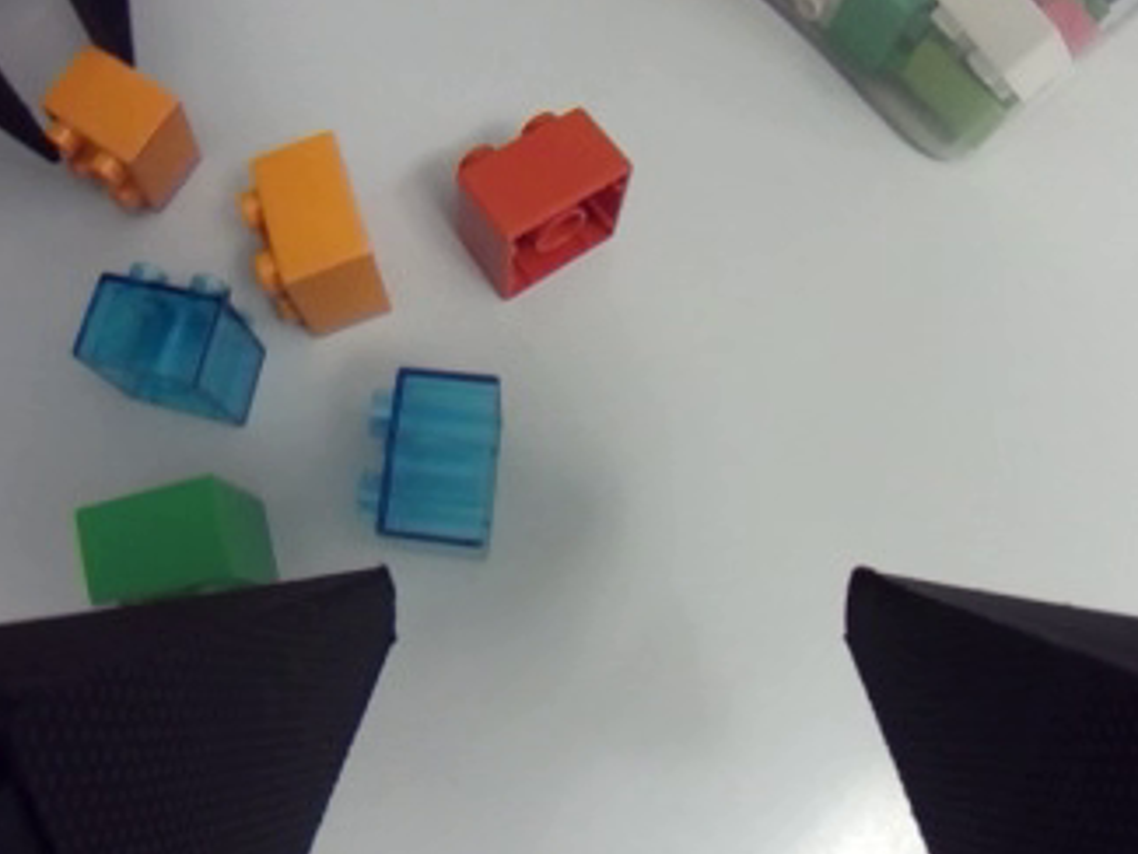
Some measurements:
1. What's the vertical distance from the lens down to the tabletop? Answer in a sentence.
The camera is 6.7 inches above the tabletop.
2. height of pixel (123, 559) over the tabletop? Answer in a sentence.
Pixel (123, 559) is 1.2 inches above the tabletop.
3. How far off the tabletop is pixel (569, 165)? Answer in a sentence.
Measured up from the tabletop, pixel (569, 165) is at 1.2 inches.
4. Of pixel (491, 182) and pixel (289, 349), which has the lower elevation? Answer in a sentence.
Of pixel (491, 182) and pixel (289, 349), pixel (289, 349) is lower.
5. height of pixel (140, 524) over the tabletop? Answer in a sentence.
Relative to the tabletop, the height of pixel (140, 524) is 1.2 inches.
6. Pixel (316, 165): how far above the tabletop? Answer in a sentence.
Pixel (316, 165) is 1.2 inches above the tabletop.
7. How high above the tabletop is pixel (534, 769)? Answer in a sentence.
Pixel (534, 769) is 0.0 inches above the tabletop.
